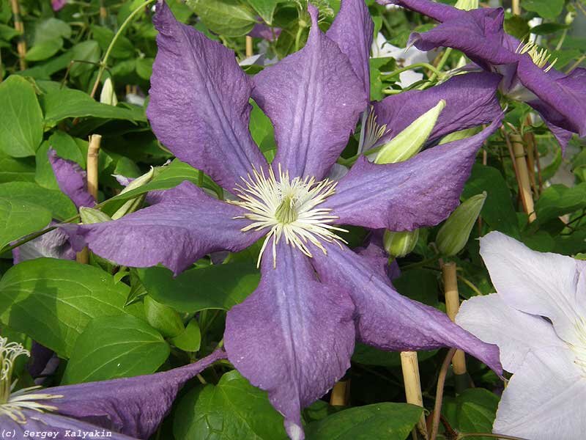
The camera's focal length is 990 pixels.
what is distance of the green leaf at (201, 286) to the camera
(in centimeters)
Its depth is about 33.5 cm.
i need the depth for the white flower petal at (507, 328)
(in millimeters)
Around 361 mm.
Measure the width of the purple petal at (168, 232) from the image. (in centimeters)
Around 2.5 cm across.
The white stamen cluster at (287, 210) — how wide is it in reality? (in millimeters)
Maybe 34 mm.
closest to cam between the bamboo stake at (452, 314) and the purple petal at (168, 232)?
The purple petal is the nearer one.
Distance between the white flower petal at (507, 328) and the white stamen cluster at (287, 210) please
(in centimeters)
About 9.3 cm apart.
